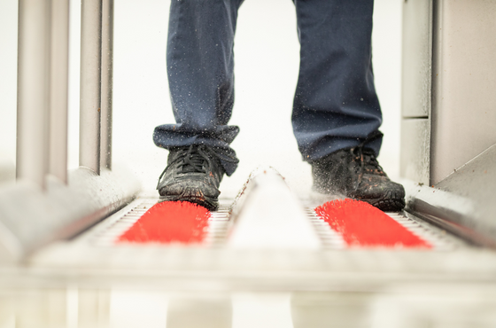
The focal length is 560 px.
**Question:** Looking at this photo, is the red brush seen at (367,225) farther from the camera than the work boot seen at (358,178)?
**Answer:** no

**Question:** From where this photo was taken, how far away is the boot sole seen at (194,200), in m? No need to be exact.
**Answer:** Somewhere near 1.02 m.

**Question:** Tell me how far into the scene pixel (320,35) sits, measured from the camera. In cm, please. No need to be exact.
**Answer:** Estimated at 115 cm.

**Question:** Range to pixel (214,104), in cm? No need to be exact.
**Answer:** It's about 111 cm away.

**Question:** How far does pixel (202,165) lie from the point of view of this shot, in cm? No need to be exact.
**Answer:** Maybe 110 cm.

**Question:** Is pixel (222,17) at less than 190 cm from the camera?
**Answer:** yes

